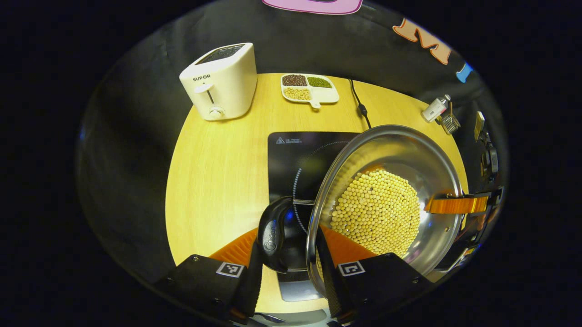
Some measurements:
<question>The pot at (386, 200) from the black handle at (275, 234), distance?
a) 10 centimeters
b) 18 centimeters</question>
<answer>b</answer>
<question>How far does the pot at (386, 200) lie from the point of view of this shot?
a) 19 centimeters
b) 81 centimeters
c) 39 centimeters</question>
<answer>a</answer>
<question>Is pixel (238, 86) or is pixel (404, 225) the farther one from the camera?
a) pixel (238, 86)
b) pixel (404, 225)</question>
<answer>a</answer>
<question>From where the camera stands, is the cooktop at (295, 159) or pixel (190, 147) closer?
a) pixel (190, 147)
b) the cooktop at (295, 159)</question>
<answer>b</answer>
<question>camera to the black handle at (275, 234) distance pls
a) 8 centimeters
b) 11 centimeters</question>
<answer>b</answer>
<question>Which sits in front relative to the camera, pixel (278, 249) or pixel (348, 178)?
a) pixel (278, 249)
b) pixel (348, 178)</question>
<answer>a</answer>
